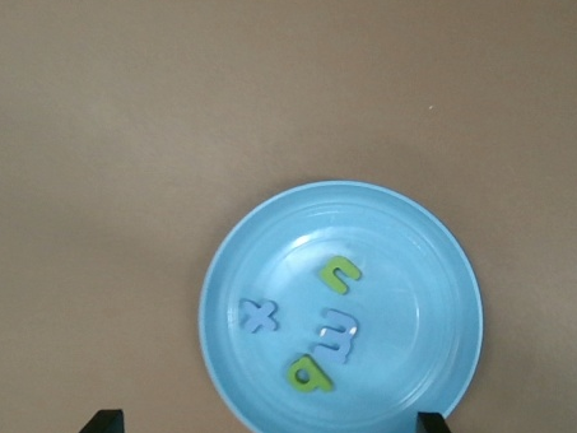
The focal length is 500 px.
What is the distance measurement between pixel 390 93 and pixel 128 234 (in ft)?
0.750

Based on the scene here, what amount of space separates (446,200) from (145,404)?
280 millimetres

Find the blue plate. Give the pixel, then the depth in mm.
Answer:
[424, 273], 355 mm

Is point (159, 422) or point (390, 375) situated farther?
point (159, 422)

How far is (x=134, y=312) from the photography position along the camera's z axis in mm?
387

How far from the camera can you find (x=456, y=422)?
0.354 m

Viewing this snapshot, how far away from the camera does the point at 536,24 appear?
36.3 cm

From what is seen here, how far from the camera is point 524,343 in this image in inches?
13.84

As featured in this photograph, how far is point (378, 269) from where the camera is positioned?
1.190 ft

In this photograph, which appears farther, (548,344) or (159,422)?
(159,422)

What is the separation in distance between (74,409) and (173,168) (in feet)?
0.685

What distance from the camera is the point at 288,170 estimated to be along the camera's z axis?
1.242 feet

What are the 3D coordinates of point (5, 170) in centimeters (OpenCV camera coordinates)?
(-22.7, -3.7, 40.4)

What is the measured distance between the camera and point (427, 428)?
0.432 ft

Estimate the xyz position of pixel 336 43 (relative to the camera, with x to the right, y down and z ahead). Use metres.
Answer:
(0.037, -0.129, 0.379)

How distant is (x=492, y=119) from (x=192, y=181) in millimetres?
229

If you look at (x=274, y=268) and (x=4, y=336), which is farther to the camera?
(x=4, y=336)

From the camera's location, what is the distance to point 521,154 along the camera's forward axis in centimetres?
35.9
